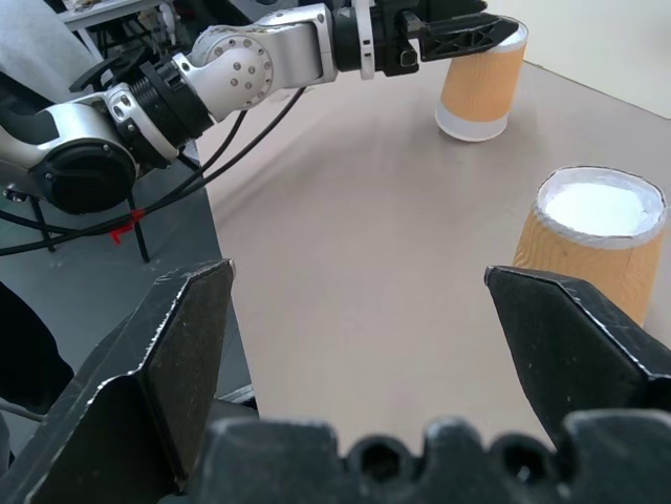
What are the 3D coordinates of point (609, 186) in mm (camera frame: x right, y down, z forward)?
(136, -32, 199)

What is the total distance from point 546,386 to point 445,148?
0.343 meters

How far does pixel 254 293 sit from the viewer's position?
0.303m

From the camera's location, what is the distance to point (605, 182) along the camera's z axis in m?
0.201

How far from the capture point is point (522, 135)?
381 millimetres

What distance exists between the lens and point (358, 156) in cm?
40.8

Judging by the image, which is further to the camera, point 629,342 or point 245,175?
point 245,175

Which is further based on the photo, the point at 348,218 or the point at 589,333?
the point at 348,218

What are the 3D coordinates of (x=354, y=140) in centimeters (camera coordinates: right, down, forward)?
(2.6, -11.5, 43.0)

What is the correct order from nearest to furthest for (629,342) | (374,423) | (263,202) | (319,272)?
1. (629,342)
2. (374,423)
3. (319,272)
4. (263,202)

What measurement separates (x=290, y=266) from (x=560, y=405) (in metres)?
0.254

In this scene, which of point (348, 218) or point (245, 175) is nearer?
point (348, 218)

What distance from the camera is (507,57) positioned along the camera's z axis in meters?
0.325

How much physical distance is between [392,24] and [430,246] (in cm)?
16.8

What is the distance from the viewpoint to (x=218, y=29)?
31.4 centimetres

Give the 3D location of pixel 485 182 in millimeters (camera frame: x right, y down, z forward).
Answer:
(130, -58, 344)

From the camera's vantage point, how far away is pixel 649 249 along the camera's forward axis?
0.177m

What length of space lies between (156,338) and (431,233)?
0.272 m

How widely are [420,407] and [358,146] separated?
0.912ft

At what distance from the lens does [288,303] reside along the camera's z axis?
0.950ft

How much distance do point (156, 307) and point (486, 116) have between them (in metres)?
0.362

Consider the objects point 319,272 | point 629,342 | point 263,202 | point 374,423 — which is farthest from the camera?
point 263,202

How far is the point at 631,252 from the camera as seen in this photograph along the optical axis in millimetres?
176
